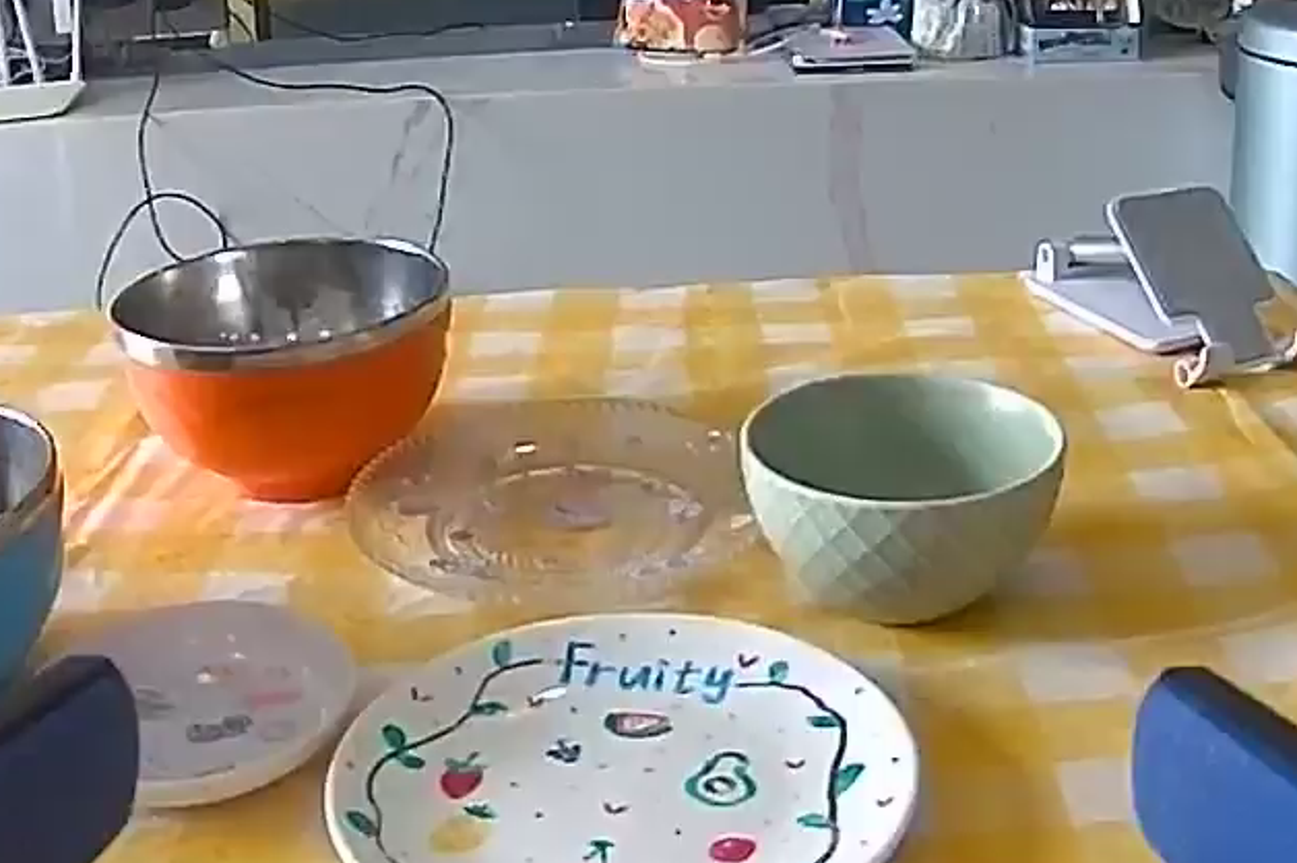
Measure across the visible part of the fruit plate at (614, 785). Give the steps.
True size ≈ 14.7 cm
Edges: (325, 788), (915, 788)
Size in the image = 915 − 325 = 590 px
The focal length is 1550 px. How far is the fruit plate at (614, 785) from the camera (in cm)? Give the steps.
Depth = focal length × true size ÷ size in the image = 1550 × 14.7 ÷ 590 = 38.6 cm
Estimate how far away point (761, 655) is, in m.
0.427
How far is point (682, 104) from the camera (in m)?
1.756
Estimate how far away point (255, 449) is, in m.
0.531
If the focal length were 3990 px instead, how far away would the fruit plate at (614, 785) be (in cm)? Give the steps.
Depth = focal length × true size ÷ size in the image = 3990 × 14.7 ÷ 590 = 99.4 cm
